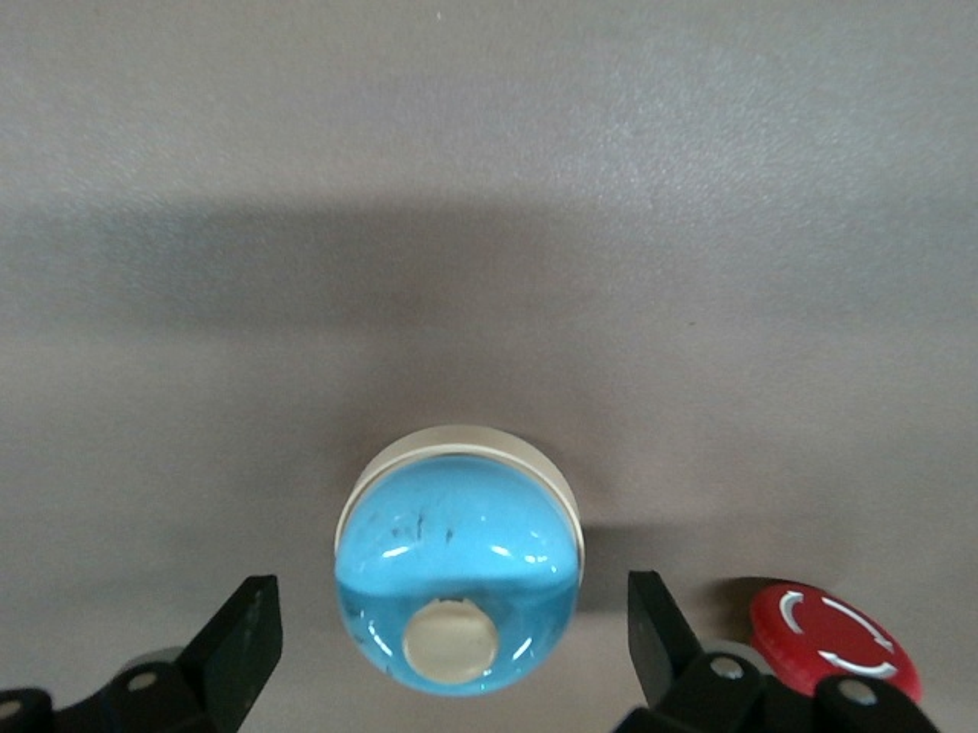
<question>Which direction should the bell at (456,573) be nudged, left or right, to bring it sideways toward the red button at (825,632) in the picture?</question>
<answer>right</answer>
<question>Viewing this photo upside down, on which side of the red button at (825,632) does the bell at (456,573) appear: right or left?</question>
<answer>right</answer>
